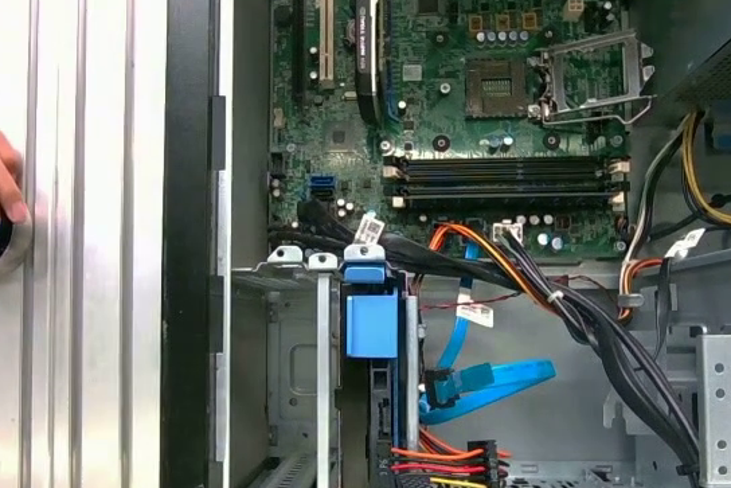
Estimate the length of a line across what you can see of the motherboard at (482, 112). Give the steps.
Actual size ≈ 23.8 cm
Edge pixels: (271, 109), (627, 115)
Size in the image = √((627 − 271)² + (115 − 109)²) = 356 px
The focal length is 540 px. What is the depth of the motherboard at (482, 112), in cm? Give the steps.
Depth = focal length × actual size / size in the image = 540 × 23.8 / 356 = 36.1 cm
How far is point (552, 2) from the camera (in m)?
0.367
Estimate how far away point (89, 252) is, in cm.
40.5
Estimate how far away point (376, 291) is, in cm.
23.1
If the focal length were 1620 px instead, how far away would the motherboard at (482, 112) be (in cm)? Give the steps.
Depth = focal length × actual size / size in the image = 1620 × 23.8 / 356 = 108.3 cm
